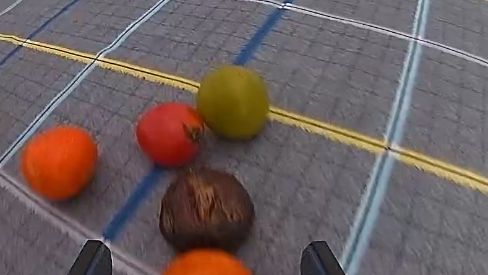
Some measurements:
1. With the red fruit at pixel (171, 129) as the goal, is the required motion of the small orange at pixel (61, 155) to the left or to the right in the image?
Right.
2. Seen from the wrist camera, is moving the dark brown fruit at pixel (206, 210) toward the small orange at pixel (61, 155) a move to the right or to the left?
Left.
3. Fingers open to 3 inches. Is the red fruit at pixel (171, 129) too wide for them?
No.
